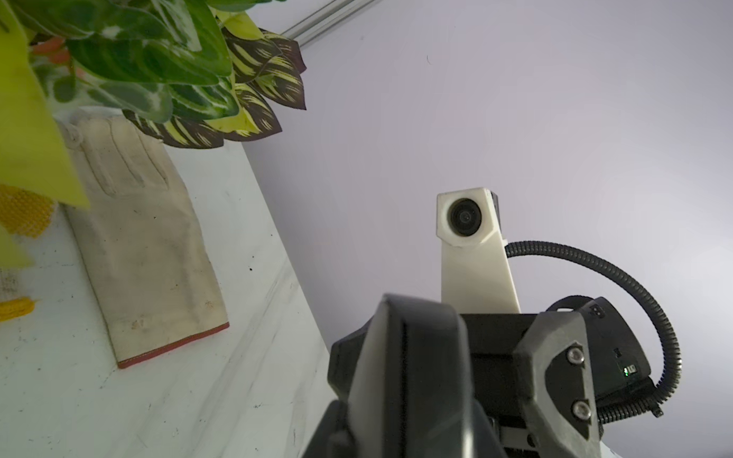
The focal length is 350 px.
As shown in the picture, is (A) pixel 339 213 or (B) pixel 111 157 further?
(A) pixel 339 213

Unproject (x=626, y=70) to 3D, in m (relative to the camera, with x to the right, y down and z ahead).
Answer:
(0.458, -0.262, 0.572)

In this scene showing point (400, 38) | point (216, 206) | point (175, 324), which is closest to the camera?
point (175, 324)

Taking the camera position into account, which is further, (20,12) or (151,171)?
(151,171)

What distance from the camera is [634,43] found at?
1.856 feet

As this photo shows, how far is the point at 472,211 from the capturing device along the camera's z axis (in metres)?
0.203

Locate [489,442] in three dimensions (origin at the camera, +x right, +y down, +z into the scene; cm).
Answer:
(2.7, 4.3, 7.6)

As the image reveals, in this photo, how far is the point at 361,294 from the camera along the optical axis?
0.709m

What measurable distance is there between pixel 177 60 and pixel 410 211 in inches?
21.80

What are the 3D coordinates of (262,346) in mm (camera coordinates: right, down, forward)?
(-138, 149, 511)

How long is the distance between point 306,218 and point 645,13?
0.709 meters

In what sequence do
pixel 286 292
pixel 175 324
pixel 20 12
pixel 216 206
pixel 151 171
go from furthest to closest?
pixel 286 292
pixel 216 206
pixel 151 171
pixel 175 324
pixel 20 12

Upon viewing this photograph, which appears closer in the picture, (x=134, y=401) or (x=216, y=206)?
(x=134, y=401)

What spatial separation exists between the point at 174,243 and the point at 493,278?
1.188 ft

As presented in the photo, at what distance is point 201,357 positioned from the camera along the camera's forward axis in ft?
1.354

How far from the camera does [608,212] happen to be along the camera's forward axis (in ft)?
1.943

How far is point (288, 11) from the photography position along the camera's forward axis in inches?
26.93

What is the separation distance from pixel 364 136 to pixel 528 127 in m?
0.309

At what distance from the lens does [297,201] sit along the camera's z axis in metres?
0.737

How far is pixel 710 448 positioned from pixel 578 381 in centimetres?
72.4

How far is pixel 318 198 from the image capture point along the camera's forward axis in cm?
72.6

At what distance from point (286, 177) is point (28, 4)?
0.634 m

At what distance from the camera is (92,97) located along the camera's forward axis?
128mm
